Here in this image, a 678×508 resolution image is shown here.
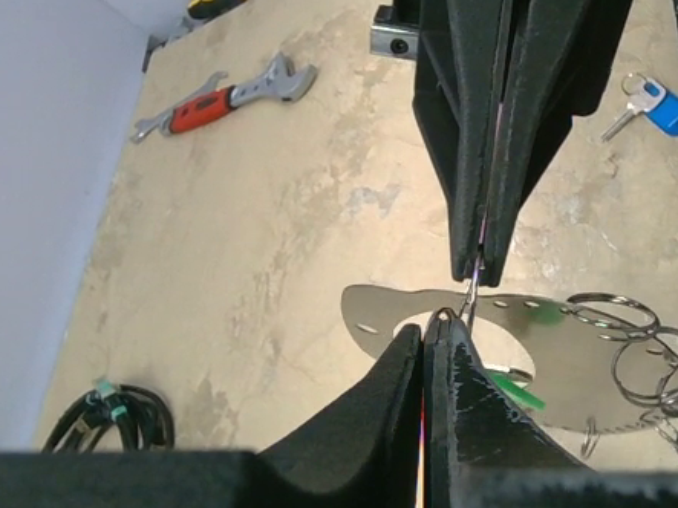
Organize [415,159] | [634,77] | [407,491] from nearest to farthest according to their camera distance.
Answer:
[407,491] < [634,77] < [415,159]

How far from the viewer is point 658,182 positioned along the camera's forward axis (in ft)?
1.255

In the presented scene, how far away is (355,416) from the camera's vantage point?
0.094 meters

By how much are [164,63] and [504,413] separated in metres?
0.926

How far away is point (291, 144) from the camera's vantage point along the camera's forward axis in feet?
2.182

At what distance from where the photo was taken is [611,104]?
426mm

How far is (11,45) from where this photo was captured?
0.874 metres

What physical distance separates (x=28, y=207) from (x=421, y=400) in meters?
0.830

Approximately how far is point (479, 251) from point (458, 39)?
52 millimetres

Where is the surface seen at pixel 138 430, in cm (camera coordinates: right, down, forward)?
(-16.8, 15.2, 62.0)

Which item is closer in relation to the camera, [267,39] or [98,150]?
[267,39]

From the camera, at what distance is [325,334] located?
53.5cm

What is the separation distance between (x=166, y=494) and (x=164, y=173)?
80.5 centimetres

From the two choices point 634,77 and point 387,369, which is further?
point 634,77

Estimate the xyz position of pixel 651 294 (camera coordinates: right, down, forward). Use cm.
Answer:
(18.3, 2.5, 36.2)

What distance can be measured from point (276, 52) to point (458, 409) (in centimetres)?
70.9

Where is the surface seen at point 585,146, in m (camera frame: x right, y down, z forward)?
(0.169, -0.074, 0.430)

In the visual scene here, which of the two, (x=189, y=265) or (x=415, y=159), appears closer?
(x=415, y=159)

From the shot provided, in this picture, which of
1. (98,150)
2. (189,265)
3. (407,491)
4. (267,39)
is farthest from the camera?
(98,150)

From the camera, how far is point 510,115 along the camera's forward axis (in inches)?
5.97

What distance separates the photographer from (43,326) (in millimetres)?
841

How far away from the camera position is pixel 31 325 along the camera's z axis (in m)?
0.832

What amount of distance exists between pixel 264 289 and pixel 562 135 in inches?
17.24
